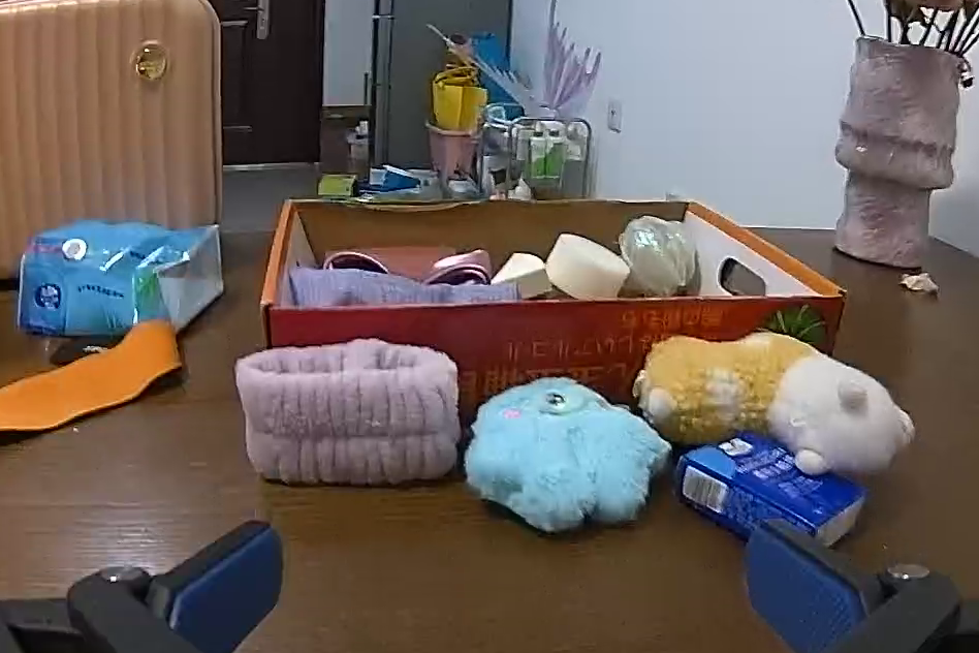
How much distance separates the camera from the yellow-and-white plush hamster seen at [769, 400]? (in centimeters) 34.8
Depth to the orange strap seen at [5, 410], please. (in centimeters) 36.9
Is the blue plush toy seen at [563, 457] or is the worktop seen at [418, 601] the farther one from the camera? blue plush toy
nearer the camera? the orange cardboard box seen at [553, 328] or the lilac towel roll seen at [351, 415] lilac towel roll
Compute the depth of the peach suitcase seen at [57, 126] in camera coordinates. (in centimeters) 50.9
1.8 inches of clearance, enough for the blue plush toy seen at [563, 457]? No.
